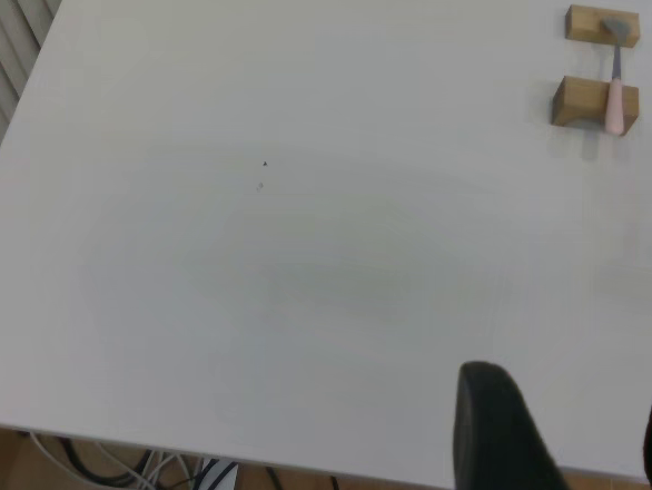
hey which is further back, the surface at 249,254 or the surface at 397,67
Reply in plain English.
My answer is the surface at 397,67.
Pick the farther one: the surface at 601,386 or the pink spoon near 615,87. Reply in plain English.
My answer is the pink spoon near 615,87.
In this picture, how far from the camera is the surface at 638,251? Give it in cm. Roughly is fine. Reply in plain English.
Approximately 53 centimeters.
